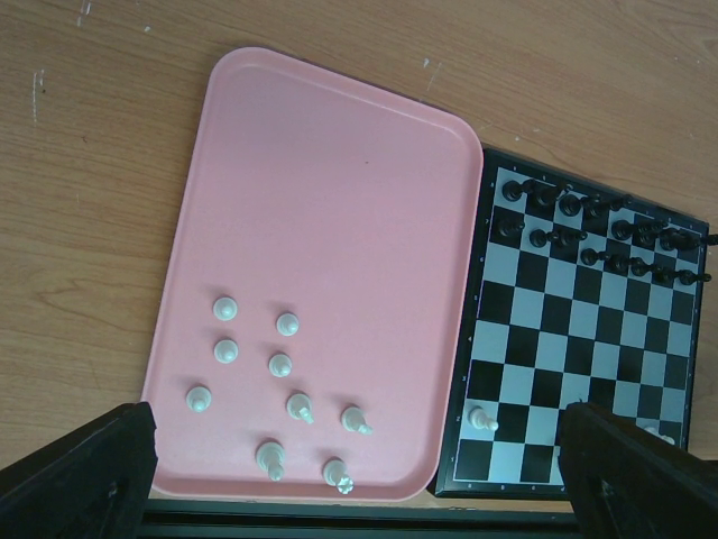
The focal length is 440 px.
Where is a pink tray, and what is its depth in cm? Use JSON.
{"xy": [332, 191], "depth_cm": 33.0}
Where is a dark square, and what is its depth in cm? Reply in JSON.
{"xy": [536, 455], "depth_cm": 36.8}
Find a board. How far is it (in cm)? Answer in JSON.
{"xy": [559, 331], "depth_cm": 38.0}
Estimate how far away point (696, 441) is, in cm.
45.6
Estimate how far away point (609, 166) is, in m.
0.429
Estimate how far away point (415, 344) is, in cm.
34.7
